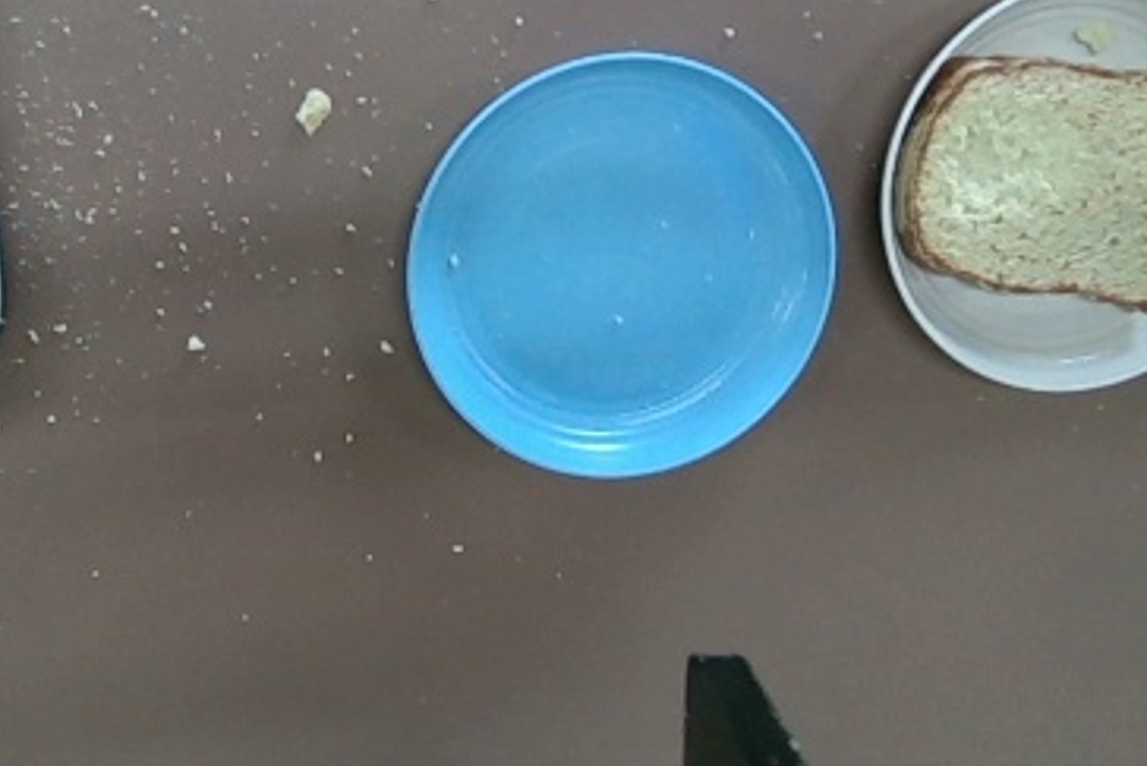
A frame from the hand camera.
(1) Hey, quick one: is the bread slice near x=1044, y=168 or the blue plate near x=625, y=237 the smaller object in real life?
Solution: bread slice
(2) State whether the bread slice near x=1044, y=168 lies to the right or left of the blue plate near x=625, y=237 as seen in the image.
Solution: right
